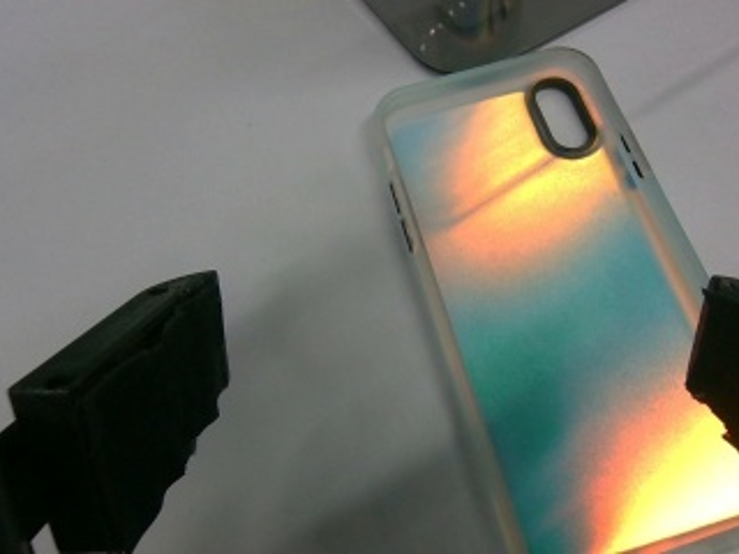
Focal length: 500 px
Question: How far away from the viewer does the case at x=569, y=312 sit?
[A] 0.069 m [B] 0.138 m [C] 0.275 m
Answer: B

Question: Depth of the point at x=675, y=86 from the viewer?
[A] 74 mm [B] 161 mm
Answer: B

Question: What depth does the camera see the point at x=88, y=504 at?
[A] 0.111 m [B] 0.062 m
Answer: B

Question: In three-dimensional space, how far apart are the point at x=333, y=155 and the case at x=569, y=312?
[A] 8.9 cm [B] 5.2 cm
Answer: A

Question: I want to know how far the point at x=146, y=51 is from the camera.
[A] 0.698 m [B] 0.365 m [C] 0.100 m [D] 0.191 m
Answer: D

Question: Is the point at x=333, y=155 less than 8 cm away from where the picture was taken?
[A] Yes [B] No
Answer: B

